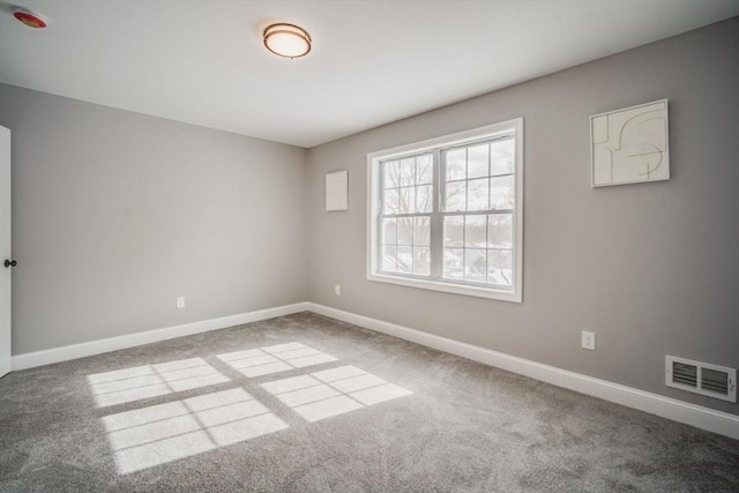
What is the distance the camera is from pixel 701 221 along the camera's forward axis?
2.12m

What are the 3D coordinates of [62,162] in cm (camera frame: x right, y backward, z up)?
(-298, -324, 82)

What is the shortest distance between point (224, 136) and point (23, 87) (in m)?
1.82

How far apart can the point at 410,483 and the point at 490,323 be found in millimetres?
1826

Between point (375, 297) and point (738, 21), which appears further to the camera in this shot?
point (375, 297)

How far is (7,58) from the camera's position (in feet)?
8.37

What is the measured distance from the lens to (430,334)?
12.0 feet

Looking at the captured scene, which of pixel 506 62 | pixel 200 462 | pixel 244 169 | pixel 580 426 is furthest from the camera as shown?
pixel 244 169

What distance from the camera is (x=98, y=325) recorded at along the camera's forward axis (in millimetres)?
3447

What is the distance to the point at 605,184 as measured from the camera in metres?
2.46

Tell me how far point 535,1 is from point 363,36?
3.46ft

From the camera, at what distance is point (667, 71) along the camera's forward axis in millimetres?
2242

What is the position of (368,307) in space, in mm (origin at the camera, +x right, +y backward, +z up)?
(-8, -4379, -804)

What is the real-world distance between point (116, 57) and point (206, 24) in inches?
37.6

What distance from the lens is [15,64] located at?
2633 mm

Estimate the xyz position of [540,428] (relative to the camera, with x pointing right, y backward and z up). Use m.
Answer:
(1.08, -2.10, -1.15)

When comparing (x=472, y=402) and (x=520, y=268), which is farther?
(x=520, y=268)

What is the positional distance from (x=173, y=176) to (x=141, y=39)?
1903 mm

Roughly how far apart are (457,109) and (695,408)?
2.99 metres

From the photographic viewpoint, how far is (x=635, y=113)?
232cm

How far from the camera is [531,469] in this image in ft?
5.73

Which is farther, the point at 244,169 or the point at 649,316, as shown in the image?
the point at 244,169

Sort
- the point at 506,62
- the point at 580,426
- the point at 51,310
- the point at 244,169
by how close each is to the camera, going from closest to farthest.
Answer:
the point at 580,426
the point at 506,62
the point at 51,310
the point at 244,169
